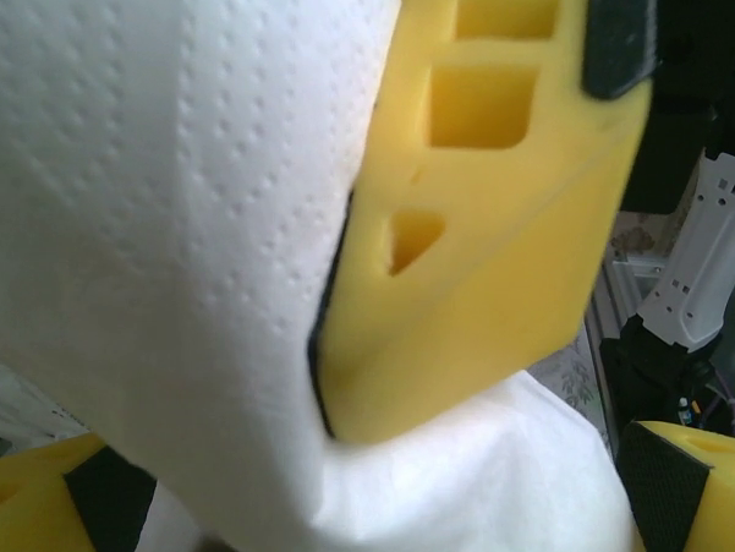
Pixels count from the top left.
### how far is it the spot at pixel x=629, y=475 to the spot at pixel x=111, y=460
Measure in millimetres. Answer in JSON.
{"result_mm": 95}

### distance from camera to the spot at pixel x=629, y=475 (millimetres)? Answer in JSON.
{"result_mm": 91}

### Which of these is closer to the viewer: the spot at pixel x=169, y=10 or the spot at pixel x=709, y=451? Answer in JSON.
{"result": "spot at pixel x=169, y=10"}

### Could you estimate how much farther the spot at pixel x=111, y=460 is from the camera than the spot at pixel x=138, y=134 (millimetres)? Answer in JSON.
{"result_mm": 42}

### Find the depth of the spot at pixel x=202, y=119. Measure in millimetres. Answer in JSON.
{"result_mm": 41}

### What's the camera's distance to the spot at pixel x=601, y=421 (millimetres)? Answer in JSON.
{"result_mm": 569}

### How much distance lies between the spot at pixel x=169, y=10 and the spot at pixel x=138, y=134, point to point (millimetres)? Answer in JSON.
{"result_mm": 10}

